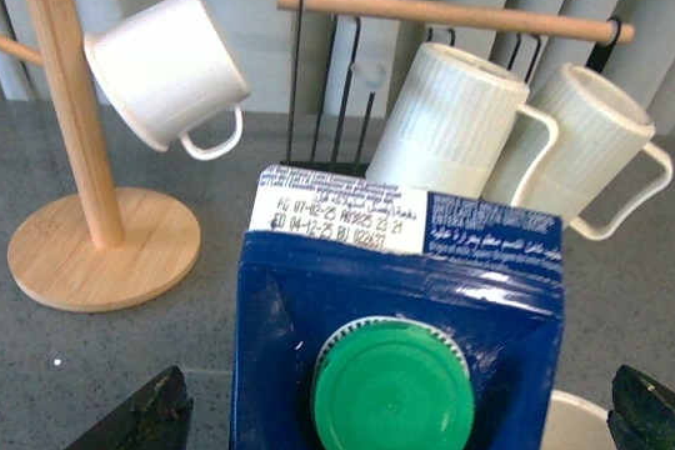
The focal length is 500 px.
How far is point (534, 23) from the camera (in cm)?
33.2
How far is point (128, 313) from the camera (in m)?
0.33
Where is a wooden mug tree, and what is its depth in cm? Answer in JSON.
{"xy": [70, 123], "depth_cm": 28.5}
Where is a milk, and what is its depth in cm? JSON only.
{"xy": [396, 399], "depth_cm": 8.8}
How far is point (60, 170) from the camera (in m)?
0.43
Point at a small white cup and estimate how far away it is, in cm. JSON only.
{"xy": [171, 66], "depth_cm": 26.6}
